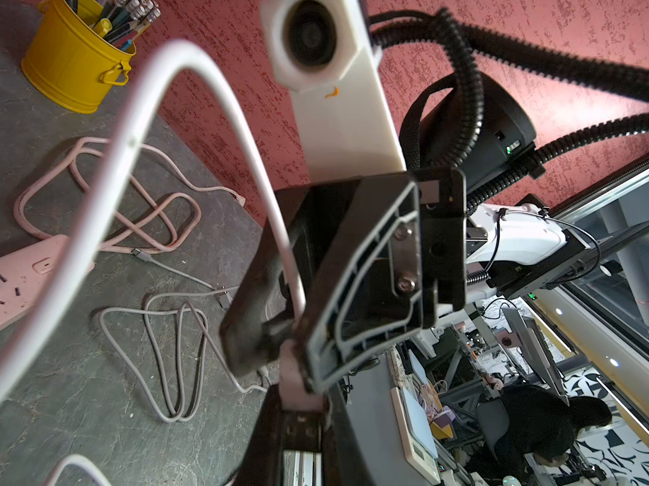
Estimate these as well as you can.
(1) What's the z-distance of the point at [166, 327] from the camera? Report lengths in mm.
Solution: Roughly 322 millimeters
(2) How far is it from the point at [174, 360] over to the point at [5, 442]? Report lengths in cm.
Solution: Roughly 14.5 centimeters
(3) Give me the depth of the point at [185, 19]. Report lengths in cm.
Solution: Roughly 55.3 centimeters
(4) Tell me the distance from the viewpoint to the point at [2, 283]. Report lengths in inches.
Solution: Roughly 7.5 inches
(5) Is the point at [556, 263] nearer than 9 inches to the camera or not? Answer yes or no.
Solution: No
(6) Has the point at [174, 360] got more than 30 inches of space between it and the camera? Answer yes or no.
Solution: No
